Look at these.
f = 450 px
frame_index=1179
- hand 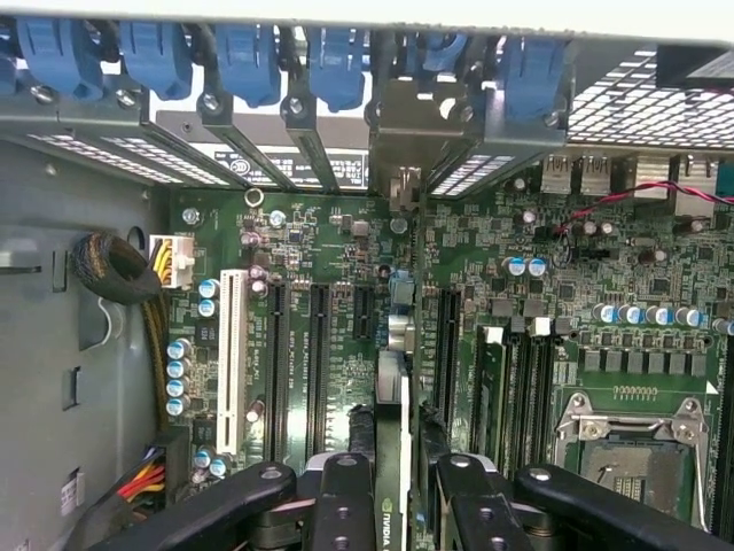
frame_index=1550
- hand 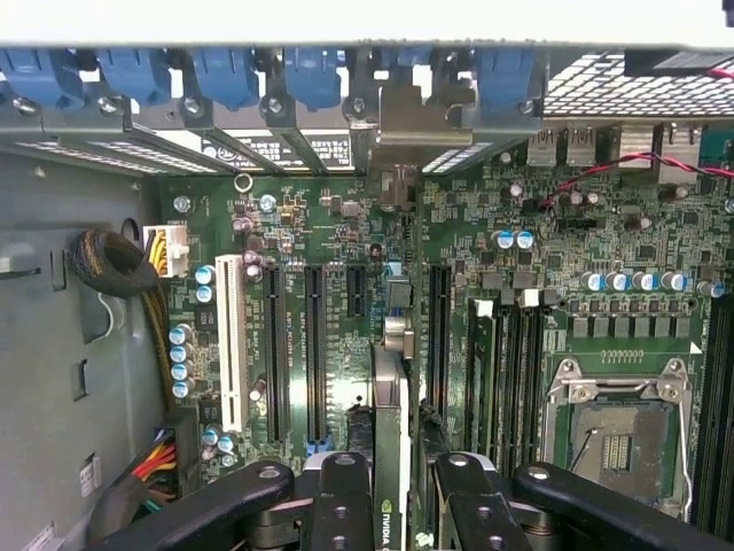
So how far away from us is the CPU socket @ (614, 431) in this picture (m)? about 0.234 m
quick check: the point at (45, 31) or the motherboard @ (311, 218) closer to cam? the point at (45, 31)
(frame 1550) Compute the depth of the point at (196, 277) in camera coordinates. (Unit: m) about 0.217 m
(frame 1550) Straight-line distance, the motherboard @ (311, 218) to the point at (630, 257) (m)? about 0.160 m
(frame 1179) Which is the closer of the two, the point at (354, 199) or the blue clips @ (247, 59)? the blue clips @ (247, 59)
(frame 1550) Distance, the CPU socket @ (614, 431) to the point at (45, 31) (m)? about 0.270 m
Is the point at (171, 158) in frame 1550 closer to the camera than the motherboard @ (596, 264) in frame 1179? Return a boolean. true
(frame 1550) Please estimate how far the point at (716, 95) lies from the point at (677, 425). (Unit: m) about 0.168 m
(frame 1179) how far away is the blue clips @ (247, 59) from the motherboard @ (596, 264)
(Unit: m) about 0.189 m
